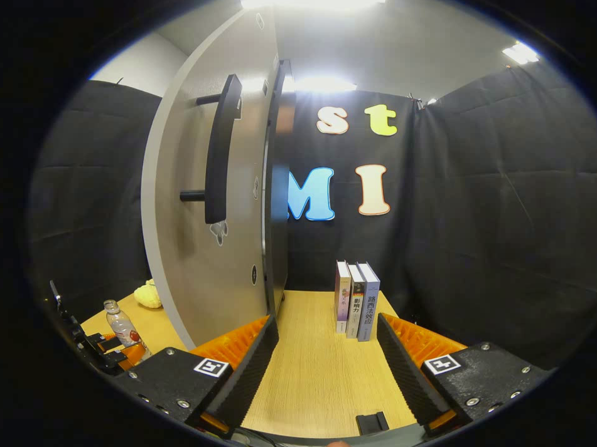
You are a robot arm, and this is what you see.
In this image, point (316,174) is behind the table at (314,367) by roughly 0.643 m.
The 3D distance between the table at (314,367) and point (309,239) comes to 0.705 m.
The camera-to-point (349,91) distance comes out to 1.053 m.
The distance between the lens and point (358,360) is 0.387 m.
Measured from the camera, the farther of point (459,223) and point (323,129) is point (323,129).
